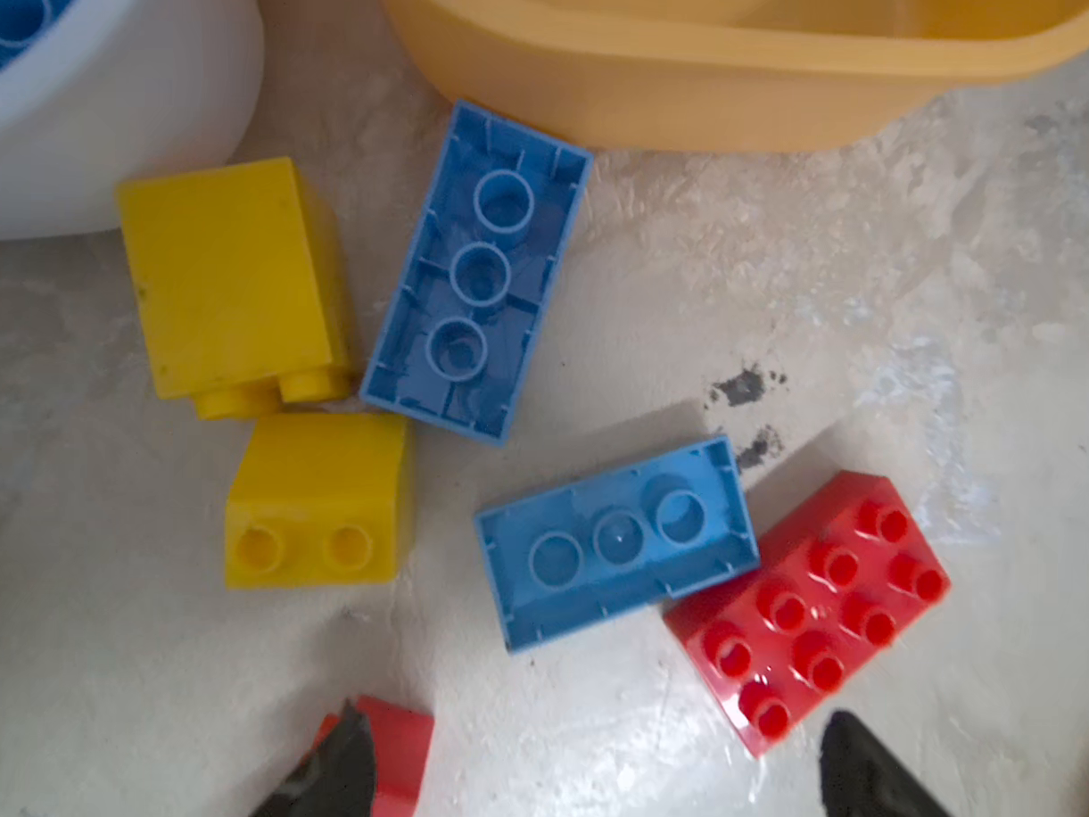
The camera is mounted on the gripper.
Q: If the blue brick at (460, 330) were pushed sideways until it fit snugly against the red lego at (781, 631), which way would it travel in the photo, left or right?
A: Right.
Q: Suppose the blue brick at (460, 330) gets towed away from the red lego at (781, 631). Which side of the blue brick at (460, 330) is at the front, left or right?
A: Left.
